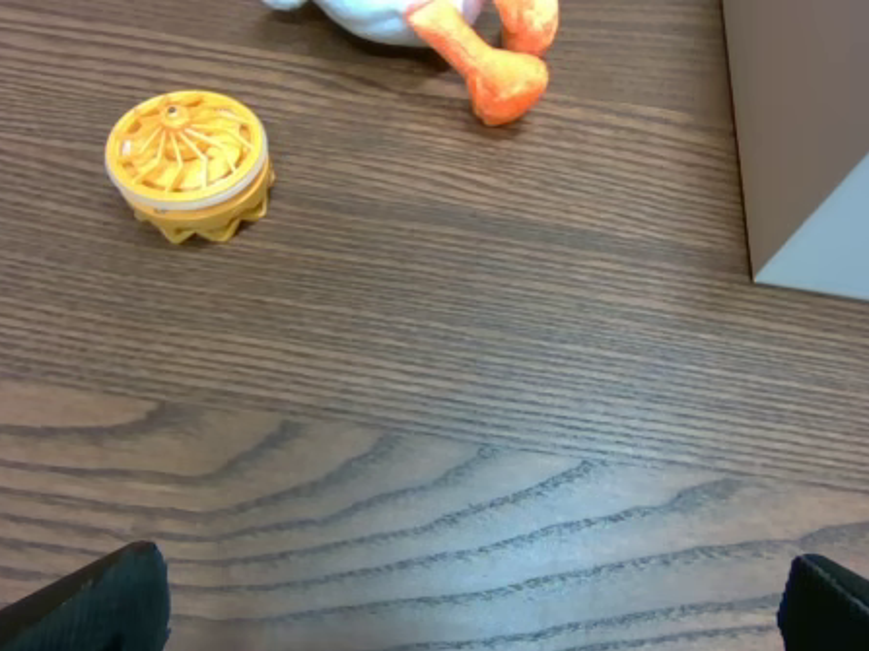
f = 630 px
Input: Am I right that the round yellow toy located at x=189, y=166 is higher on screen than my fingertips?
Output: yep
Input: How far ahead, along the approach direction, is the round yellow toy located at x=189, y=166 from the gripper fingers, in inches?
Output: 5.4 in
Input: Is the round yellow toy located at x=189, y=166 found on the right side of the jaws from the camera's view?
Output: nope
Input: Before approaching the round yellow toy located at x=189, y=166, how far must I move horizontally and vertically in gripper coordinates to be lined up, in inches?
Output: 3.6 in left, then 1.5 in up
